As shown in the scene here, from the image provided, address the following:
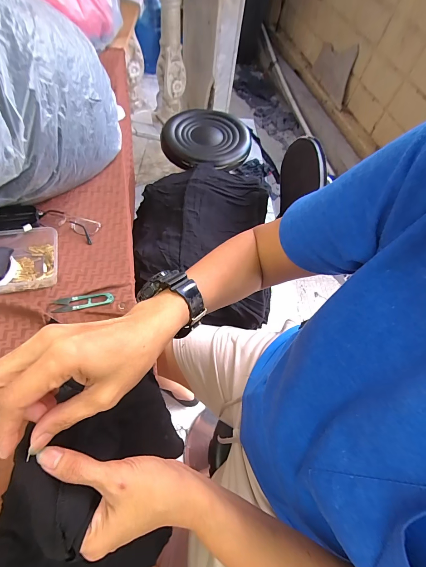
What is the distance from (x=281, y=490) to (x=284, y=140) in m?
2.02

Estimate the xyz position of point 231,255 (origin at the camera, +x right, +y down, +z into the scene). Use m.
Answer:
(0.020, -0.030, 0.344)

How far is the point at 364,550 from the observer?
0.21 metres

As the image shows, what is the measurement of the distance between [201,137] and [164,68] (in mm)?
575

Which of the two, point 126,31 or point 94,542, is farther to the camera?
point 126,31

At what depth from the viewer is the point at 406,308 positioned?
0.24m

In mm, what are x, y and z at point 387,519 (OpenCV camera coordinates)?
(136, 187, 208)

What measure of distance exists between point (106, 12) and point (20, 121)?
0.68 meters

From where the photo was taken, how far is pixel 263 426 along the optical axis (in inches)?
14.46

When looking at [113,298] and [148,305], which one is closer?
[148,305]

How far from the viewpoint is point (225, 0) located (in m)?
1.19

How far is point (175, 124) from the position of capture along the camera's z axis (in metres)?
1.03

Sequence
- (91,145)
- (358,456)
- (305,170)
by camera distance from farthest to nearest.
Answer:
(305,170)
(91,145)
(358,456)

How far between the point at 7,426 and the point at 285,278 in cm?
33.6

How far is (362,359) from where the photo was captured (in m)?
0.27

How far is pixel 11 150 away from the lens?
0.42 metres

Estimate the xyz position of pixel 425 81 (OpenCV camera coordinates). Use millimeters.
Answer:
(991, -932, 1522)

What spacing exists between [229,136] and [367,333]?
37.58 inches

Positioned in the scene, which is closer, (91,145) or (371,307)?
(371,307)

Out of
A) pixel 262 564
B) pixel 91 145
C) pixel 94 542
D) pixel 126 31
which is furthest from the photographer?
pixel 126 31

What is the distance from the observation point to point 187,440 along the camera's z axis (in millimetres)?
931

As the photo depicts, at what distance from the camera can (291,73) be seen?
2182 millimetres

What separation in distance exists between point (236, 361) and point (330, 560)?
313 millimetres
